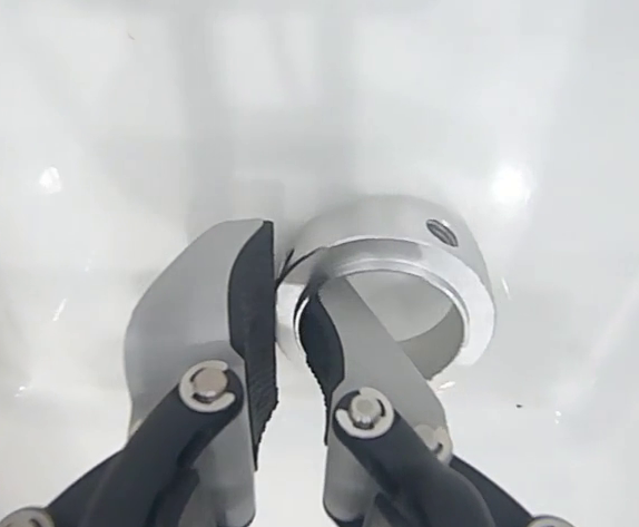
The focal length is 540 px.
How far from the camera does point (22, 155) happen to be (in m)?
0.104

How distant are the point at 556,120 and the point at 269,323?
0.233 ft

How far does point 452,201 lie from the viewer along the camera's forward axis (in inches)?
4.53

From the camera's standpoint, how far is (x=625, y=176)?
4.44 inches

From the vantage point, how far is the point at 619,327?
140 millimetres

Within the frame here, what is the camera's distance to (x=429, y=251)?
10.9 centimetres

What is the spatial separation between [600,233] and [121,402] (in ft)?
0.441

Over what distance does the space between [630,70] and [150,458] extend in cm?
10.7

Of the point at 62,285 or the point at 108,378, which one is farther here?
the point at 108,378

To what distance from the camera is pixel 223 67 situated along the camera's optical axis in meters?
0.096

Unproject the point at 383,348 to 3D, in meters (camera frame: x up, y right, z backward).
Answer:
(-0.017, 0.012, -0.105)

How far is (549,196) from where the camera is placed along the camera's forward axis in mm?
115

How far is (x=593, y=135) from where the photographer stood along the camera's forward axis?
107 mm

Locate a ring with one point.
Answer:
(409, 264)

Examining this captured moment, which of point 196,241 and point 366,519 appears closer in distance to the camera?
point 366,519

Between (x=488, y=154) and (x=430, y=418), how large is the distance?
0.175 ft

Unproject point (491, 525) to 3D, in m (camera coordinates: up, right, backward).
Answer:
(-0.036, 0.024, -0.074)

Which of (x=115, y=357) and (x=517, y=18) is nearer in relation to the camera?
(x=517, y=18)
